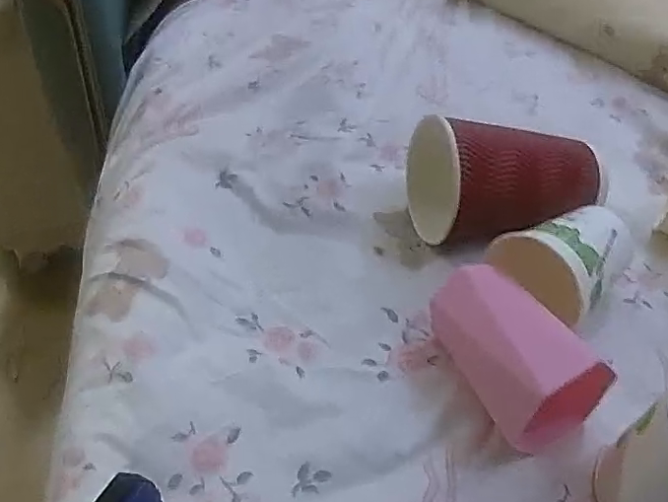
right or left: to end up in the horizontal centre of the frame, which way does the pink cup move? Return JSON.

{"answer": "left"}

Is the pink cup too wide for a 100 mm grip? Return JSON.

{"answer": false}

